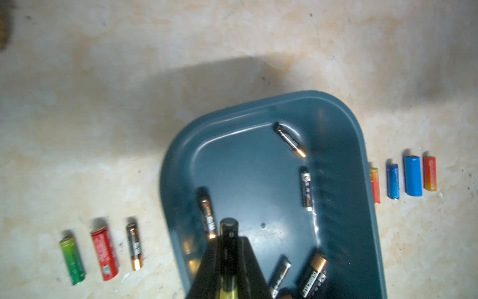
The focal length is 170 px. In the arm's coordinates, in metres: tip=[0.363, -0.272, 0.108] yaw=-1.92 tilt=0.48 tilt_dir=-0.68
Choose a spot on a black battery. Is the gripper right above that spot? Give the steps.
Black battery: pixel (228, 228)
Where the gripper would land: (233, 244)
Offset right in the picture ≈ -0.005 m
Offset up in the picture ≈ 0.013 m
Picture right, in the arm's axes = (cos(yaw), sin(yaw)) = (cos(-1.92), sin(-1.92)) = (-0.342, -0.940)
Picture up, in the arm's axes = (-sin(yaw), cos(yaw)) = (0.940, -0.342)
Move = offset right × picture right + offset up × picture up = -0.005 × (-0.342, -0.940) + 0.013 × (0.940, -0.342) = (0.014, 0.000) m
New position = tip + move = (0.363, -0.272) + (0.014, 0.000) = (0.377, -0.272) m
Distance to move = √(0.014² + 0.000²) = 0.014 m
Lined up (within 0.02 m)? 0.014 < 0.02, so yes
